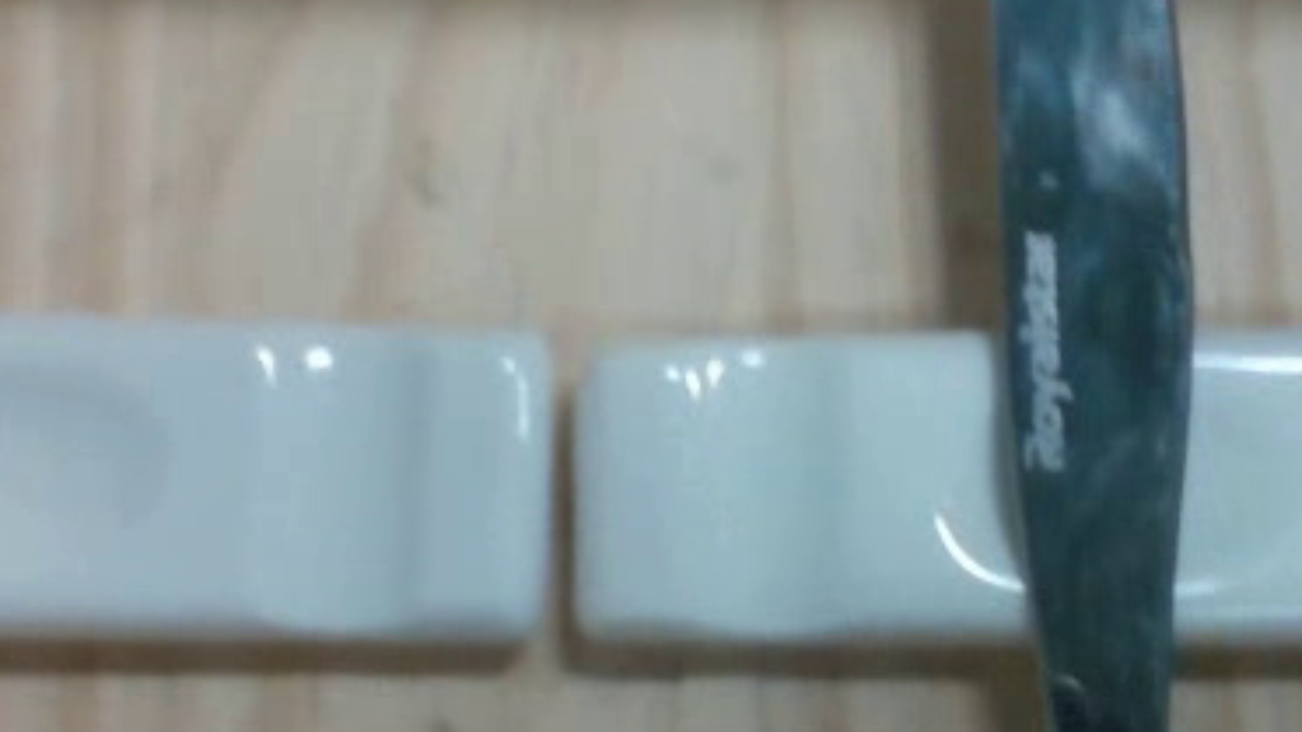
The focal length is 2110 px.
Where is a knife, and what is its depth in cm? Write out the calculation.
Pixel: (1097, 358)
Edges: (1008, 466), (1186, 460)
Span in the image = sqrt((1186 - 1008)^2 + (466 - 460)^2) = 178 px
True span: about 1.8 cm
Depth = focal length * true span / span in the image = 2110 * 1.8 / 178 = 21.3 cm
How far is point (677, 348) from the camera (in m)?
0.221
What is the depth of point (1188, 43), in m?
0.238
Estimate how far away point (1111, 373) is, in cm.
21.8
